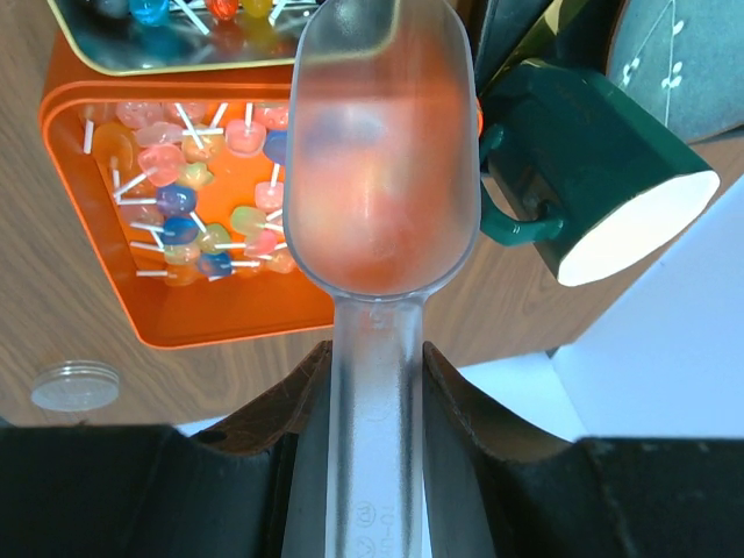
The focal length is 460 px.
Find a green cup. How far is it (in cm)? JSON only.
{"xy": [600, 185], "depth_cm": 20.2}
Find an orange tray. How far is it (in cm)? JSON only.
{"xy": [230, 308], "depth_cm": 32.1}
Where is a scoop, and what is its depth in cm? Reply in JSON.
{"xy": [384, 202], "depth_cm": 12.7}
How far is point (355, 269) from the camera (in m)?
0.12
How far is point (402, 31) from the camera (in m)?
0.13
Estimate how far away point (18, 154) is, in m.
0.23
